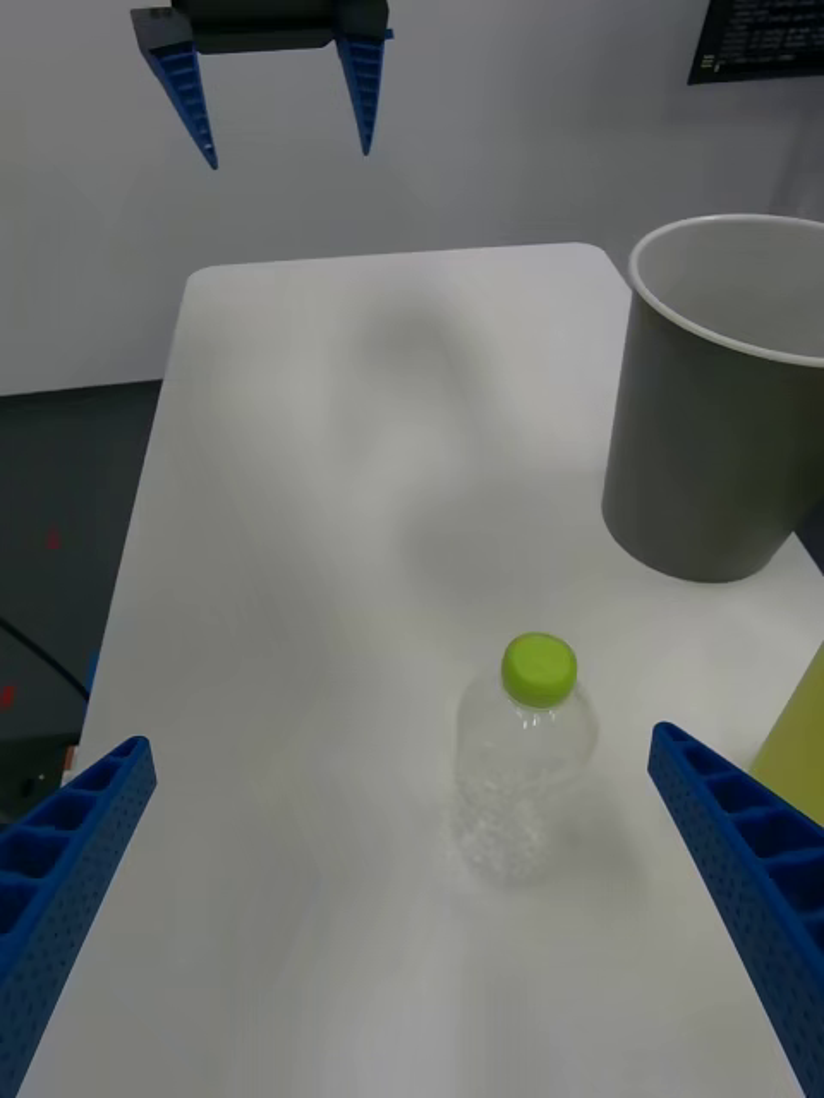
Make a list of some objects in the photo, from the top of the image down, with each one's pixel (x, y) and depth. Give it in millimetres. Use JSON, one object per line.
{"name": "gray bucket", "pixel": [716, 450], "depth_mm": 455}
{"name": "yellow-green object", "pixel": [538, 669], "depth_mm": 279}
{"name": "clear plastic bottle", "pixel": [526, 729], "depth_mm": 290}

